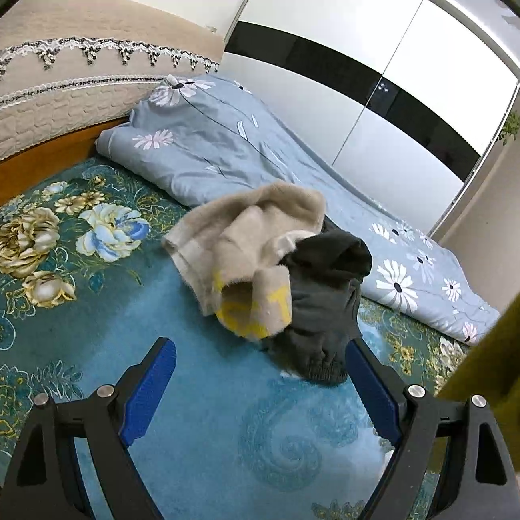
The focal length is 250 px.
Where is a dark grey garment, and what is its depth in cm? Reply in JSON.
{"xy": [320, 304], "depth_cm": 41.9}
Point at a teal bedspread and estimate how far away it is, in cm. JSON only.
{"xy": [200, 420], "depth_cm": 30.8}
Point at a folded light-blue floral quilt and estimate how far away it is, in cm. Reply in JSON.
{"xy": [228, 136], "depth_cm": 73.4}
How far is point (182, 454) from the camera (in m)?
0.260
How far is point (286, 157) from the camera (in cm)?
93.5
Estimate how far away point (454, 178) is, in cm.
133.2
